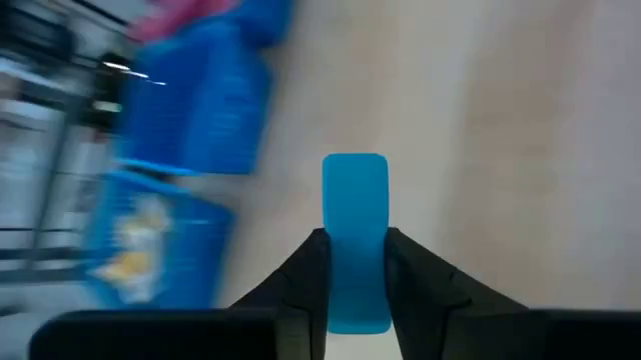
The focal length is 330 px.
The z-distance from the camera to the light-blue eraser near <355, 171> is 4 in.
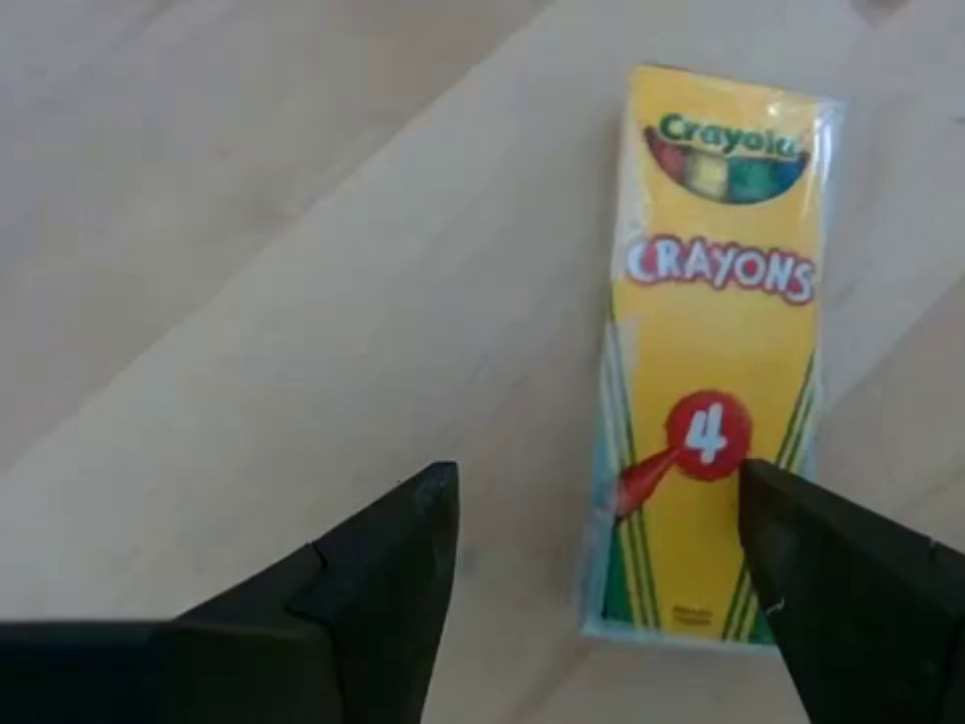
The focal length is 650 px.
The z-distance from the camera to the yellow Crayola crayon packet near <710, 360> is 4 in.
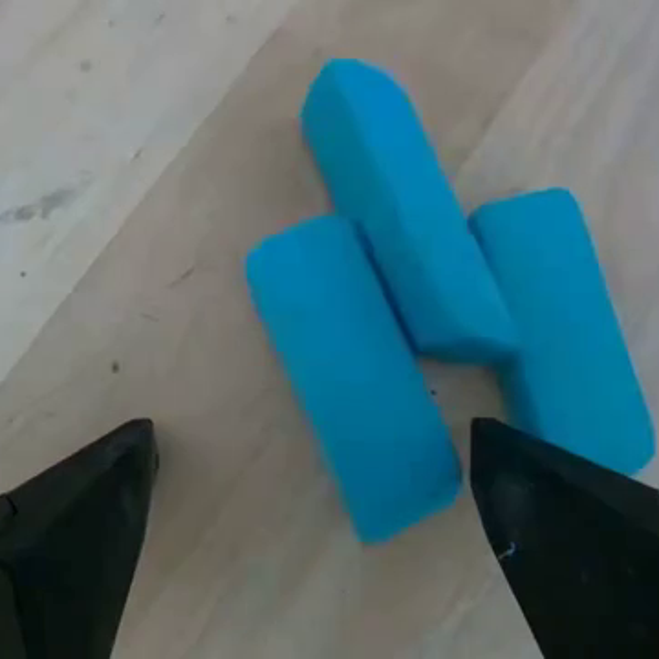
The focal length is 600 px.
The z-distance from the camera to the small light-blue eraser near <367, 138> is 4 in.
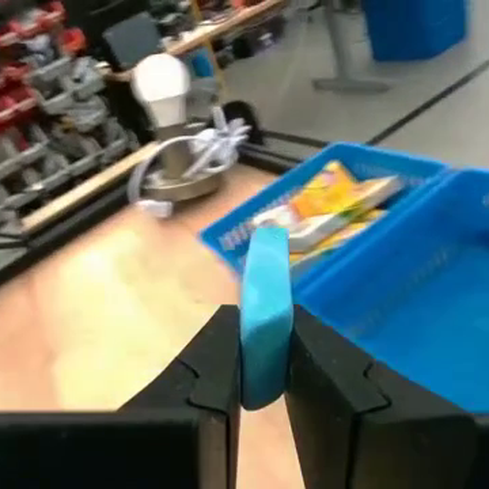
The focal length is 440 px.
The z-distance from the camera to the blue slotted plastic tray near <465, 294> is 11 in.
